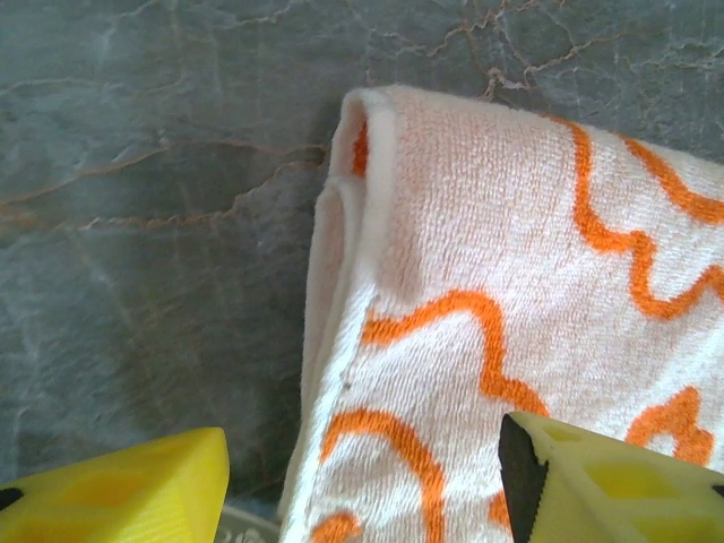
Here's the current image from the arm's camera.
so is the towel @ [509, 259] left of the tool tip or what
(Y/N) N
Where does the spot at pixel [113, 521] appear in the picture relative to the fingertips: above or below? Below
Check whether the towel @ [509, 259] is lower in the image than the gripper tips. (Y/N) N
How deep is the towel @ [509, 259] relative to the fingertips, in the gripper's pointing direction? About 0.032 m
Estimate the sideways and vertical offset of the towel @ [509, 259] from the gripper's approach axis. Right: 0.036 m / up: 0.027 m
